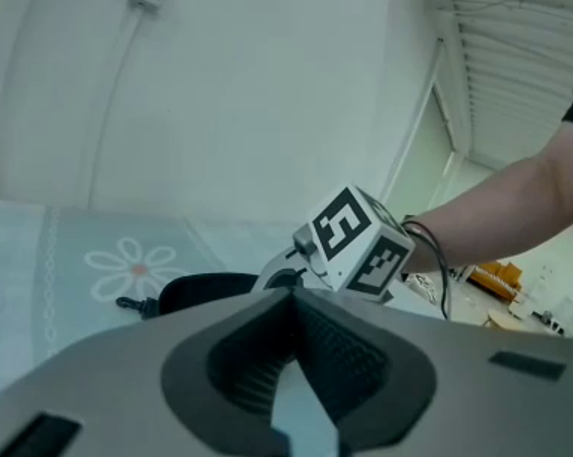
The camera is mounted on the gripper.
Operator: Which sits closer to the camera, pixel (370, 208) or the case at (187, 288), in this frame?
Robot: Pixel (370, 208) is closer to the camera.
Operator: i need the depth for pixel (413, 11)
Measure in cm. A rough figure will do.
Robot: Approximately 87 cm.
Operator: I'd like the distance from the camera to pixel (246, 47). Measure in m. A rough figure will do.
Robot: It's about 0.54 m away.
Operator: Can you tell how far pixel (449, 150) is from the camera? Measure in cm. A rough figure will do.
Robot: I'd say 325 cm.
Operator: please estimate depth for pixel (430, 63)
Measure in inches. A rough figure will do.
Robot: Close to 50 in.
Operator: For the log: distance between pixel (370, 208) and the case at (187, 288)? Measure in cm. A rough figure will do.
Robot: Just about 22 cm.
